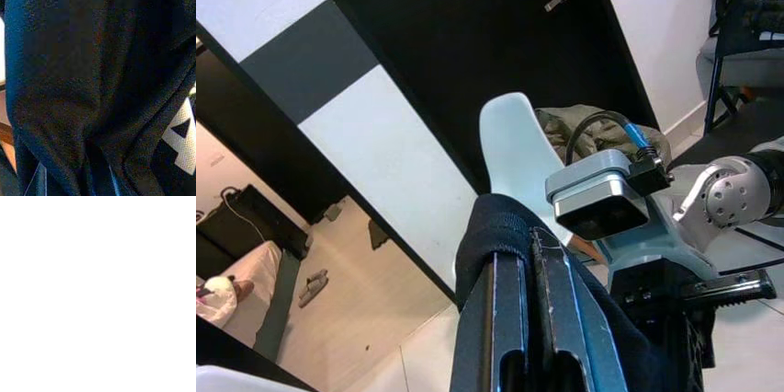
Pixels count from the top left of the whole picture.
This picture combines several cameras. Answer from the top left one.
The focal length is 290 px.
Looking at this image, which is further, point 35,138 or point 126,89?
point 126,89

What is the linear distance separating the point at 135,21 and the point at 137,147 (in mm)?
42

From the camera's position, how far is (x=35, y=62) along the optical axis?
2.58 inches

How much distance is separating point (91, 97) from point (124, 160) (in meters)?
0.03

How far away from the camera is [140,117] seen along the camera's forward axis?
99mm

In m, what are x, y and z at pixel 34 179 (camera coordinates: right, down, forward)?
(-0.016, 0.021, 0.073)

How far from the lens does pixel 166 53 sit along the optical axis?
0.314ft

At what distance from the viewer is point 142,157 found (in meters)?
0.10

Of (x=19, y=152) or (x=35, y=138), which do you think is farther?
(x=19, y=152)

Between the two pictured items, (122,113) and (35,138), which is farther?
(122,113)

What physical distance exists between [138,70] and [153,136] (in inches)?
0.90

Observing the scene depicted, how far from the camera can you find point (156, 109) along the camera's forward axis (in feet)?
0.33

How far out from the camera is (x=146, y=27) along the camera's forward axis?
3.63 inches

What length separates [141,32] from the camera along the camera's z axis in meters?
0.09

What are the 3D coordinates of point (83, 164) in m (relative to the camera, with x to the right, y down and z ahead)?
(-0.004, 0.019, 0.080)

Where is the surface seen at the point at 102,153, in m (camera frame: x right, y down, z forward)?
(0.001, 0.016, 0.086)

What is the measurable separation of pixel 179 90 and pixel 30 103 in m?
0.05

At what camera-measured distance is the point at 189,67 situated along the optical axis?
0.10m

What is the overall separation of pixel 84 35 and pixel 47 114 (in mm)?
21

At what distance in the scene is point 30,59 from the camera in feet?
0.21
